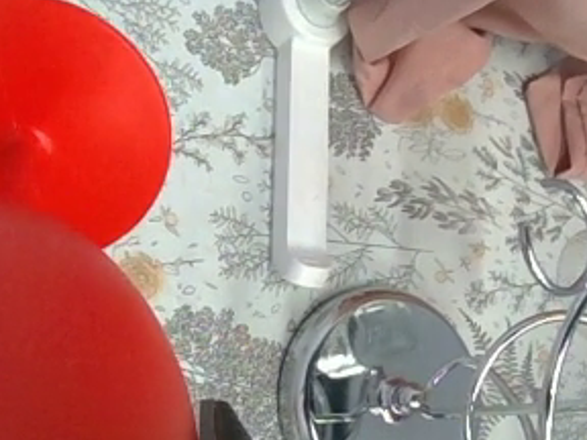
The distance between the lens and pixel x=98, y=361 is 101mm.
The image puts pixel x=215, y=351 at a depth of 523mm.
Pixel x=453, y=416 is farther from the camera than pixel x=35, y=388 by 488mm.
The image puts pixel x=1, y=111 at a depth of 210mm.
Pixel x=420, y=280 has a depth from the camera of 615mm.
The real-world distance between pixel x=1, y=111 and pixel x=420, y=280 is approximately 439mm.
